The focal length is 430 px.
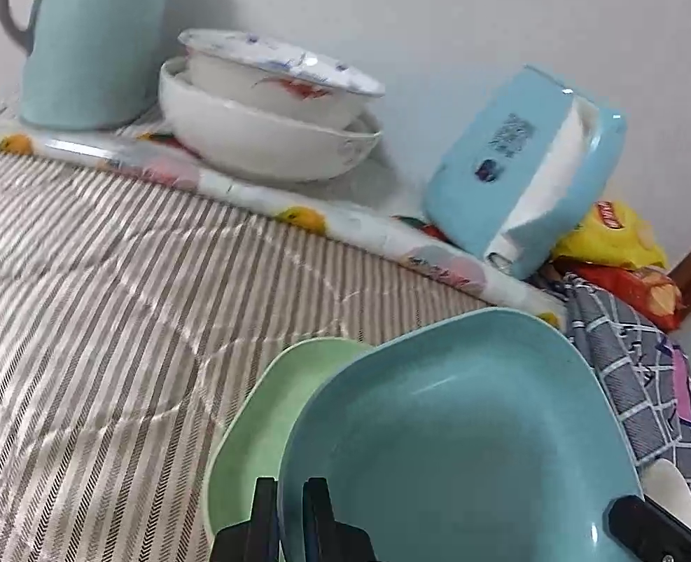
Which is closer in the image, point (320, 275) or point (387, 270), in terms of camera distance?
point (320, 275)

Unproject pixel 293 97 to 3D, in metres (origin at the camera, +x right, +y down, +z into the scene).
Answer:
(-0.032, -0.132, 0.286)

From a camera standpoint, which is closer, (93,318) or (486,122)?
(93,318)

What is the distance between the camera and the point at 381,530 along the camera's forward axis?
125 mm

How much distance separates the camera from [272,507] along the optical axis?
9.0 cm

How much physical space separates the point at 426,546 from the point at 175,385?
0.145 metres

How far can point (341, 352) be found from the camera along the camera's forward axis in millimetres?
220

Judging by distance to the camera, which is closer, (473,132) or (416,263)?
(416,263)

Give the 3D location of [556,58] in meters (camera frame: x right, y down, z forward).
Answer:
(0.250, -0.274, 0.414)

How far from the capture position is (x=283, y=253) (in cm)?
31.1

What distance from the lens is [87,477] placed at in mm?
150

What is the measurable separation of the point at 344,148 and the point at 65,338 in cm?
22.6

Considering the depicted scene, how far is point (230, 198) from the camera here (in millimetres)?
312

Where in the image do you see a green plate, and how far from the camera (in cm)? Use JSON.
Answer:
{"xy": [254, 441], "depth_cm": 17.8}

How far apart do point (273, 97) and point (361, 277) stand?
0.486ft

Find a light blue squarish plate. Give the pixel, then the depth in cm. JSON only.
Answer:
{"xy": [450, 455], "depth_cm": 14.5}

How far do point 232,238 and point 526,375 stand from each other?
21.7 centimetres

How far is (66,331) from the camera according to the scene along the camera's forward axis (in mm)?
196

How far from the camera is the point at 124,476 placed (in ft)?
0.522
